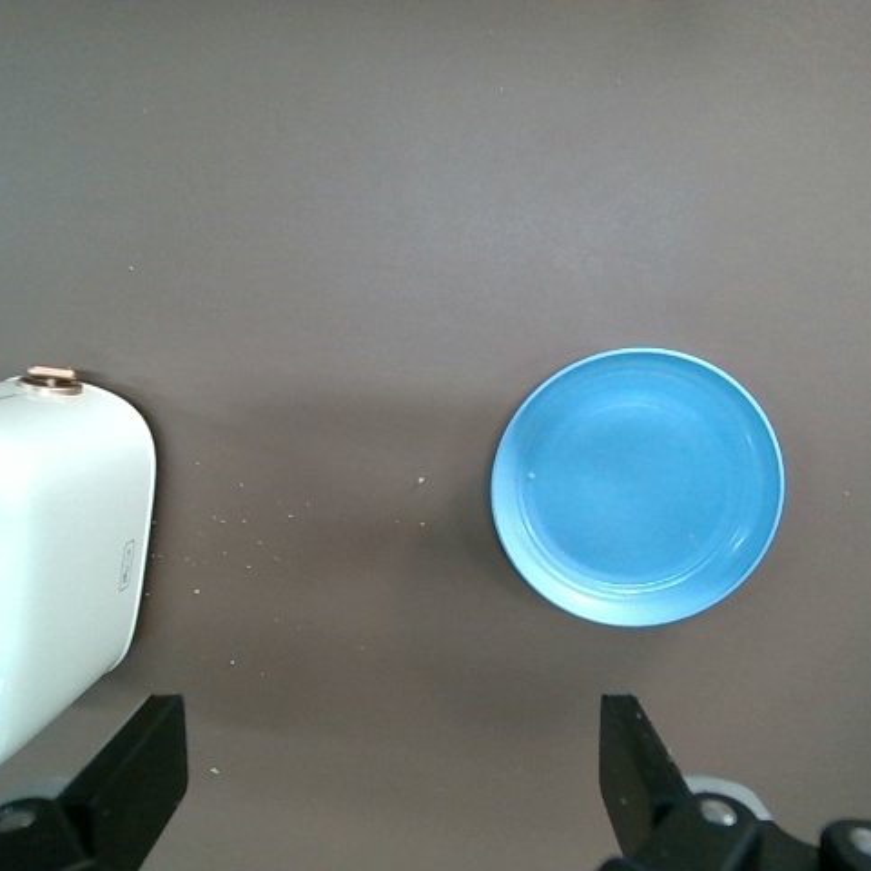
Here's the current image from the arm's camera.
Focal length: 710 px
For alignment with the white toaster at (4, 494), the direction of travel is left.
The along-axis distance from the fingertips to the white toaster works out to 21.0 centimeters.
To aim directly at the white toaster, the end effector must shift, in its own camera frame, up.
